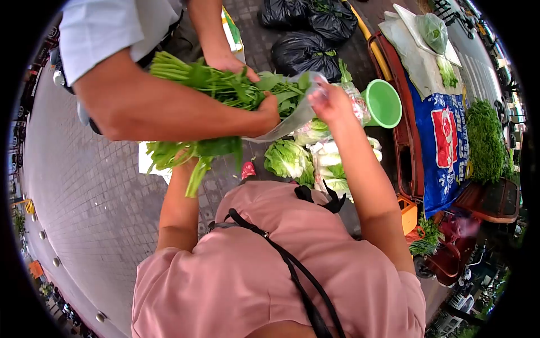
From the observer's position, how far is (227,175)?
1.191 m

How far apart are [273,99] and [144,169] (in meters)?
1.273

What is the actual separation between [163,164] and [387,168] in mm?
1552

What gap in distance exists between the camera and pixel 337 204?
1.109 ft

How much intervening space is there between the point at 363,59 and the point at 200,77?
62.37 inches

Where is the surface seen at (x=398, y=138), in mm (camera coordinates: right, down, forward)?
(982, -253, 1055)

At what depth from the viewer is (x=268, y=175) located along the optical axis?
125.2 centimetres

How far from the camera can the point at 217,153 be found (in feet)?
0.973

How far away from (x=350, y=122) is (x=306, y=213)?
0.183m

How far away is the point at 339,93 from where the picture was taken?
301 millimetres

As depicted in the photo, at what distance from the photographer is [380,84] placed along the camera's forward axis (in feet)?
3.348

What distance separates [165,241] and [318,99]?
1.349 feet

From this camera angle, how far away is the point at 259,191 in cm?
40.5

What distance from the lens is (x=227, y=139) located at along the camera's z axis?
0.311 meters

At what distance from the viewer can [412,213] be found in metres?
0.979

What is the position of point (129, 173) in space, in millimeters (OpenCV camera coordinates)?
(-1208, 24, 1113)

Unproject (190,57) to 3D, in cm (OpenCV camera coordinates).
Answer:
(-27.4, -38.4, 44.9)
